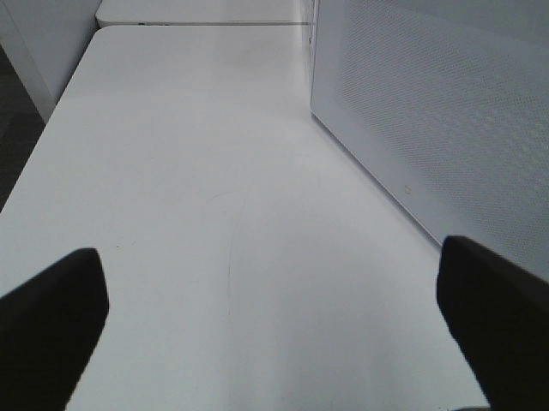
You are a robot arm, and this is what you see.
How far off is point (358, 181) from whoever took this picture? Tell me briefly.
=> 480 millimeters or so.
Tell me how far into the scene the white perforated panel at pixel (429, 112) sits, measured from the camera. Tell me briefly.
=> Maybe 359 millimeters.
What distance separates point (81, 281) from the camera? Tell me briefly.
=> 109 millimeters.
Is it the case that point (165, 131) is closer to the camera than point (539, 317)? Return a boolean.
=> false
Is point (13, 56) less than 220 millimeters out from the lens? Return a boolean.
=> false
Looking at this photo, what's the depth of point (32, 31)? Tell me briefly.
=> 533 millimeters, roughly.
Tell me the distance from the viewpoint to point (46, 94). Tell me briefly.
=> 576 millimeters.
